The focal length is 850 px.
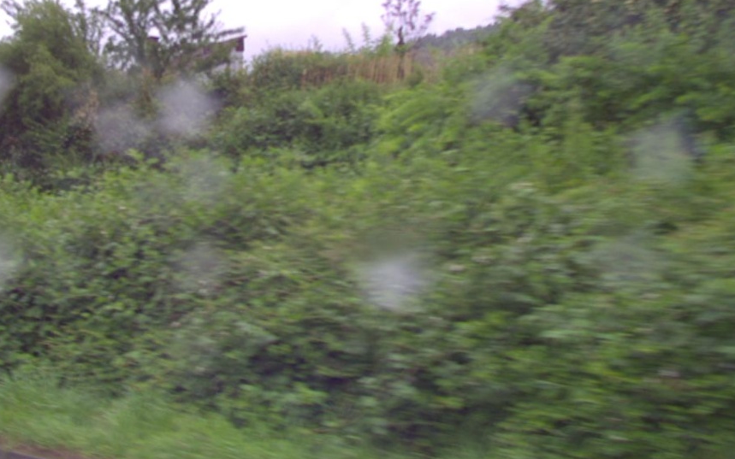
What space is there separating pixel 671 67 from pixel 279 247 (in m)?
5.93

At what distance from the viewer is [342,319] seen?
572 cm

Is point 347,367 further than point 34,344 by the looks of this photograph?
No

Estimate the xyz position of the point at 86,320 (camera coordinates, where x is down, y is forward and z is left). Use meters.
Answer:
(0.80, 7.41, 2.52)

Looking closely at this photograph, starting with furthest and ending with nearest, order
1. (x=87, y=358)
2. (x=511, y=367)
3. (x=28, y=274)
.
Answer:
(x=28, y=274) > (x=87, y=358) > (x=511, y=367)

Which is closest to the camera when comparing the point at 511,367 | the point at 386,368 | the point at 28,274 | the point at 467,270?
the point at 511,367

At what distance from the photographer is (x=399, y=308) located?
572 cm

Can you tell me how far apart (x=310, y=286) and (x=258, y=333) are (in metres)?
0.55

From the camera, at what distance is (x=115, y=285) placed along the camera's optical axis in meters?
7.25

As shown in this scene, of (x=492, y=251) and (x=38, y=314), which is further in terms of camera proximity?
(x=38, y=314)

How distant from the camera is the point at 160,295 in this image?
7.38 metres

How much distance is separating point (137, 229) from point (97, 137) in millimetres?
10211

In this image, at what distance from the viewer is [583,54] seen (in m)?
13.9

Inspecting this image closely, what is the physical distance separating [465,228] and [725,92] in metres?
5.83

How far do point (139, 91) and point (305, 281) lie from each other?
1291cm

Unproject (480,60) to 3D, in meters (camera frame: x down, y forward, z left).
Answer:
(-2.72, 14.86, -1.80)

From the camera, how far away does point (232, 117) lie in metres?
17.4

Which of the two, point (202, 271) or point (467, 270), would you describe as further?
point (202, 271)

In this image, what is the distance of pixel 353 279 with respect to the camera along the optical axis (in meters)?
6.24

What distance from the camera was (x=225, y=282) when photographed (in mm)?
6929

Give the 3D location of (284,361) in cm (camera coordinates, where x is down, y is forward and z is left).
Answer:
(92, 608, 59)

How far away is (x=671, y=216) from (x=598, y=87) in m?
6.11

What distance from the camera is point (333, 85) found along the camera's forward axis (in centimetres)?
1721
